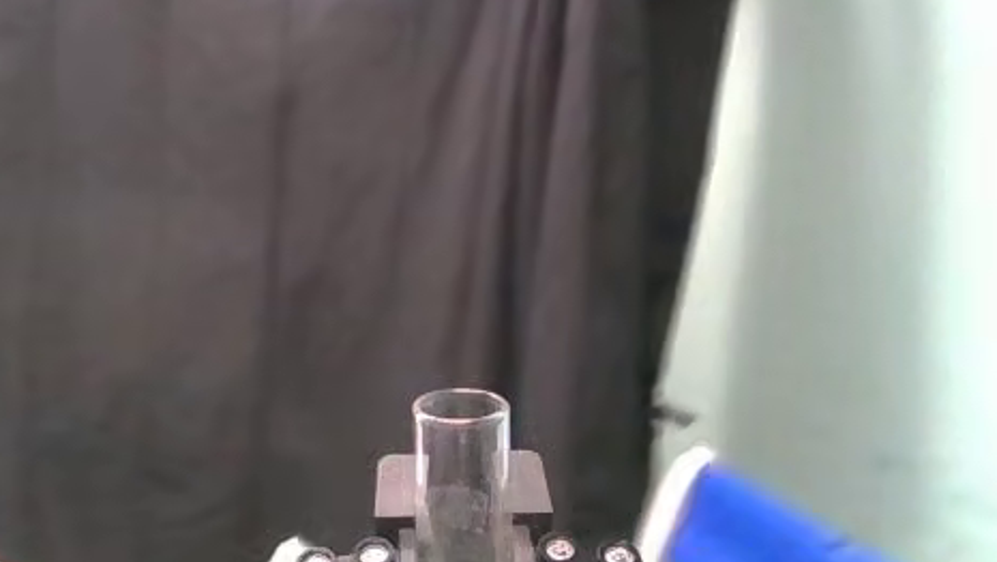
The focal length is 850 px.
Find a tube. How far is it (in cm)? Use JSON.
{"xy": [466, 560], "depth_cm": 14.6}
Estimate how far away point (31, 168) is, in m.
1.27
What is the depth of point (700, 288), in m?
1.36
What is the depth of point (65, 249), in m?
1.27
